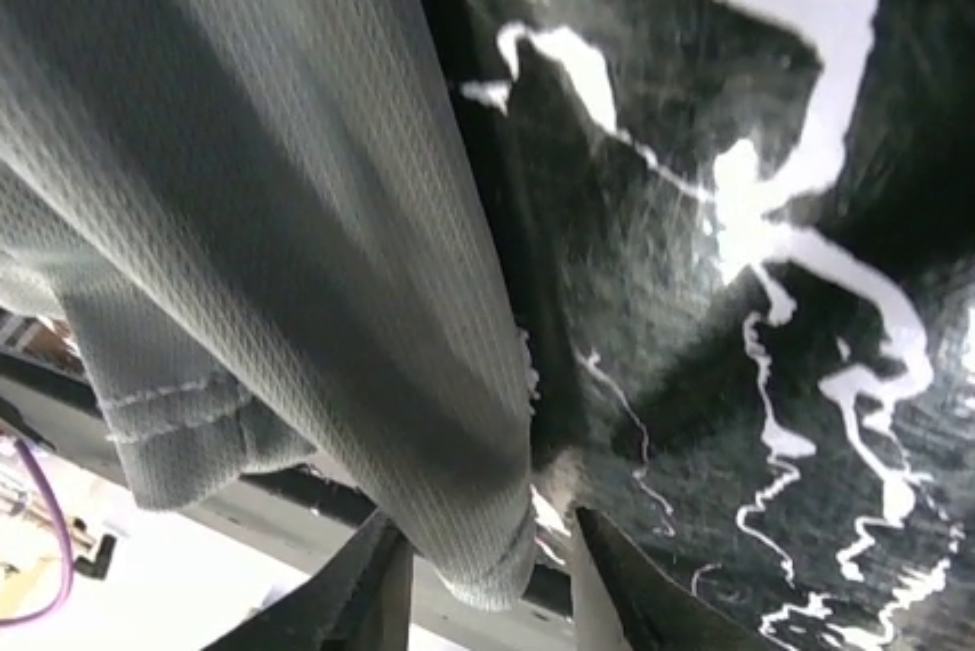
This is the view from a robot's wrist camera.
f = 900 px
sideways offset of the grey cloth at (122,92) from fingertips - 32 mm left
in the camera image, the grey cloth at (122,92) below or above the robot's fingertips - above
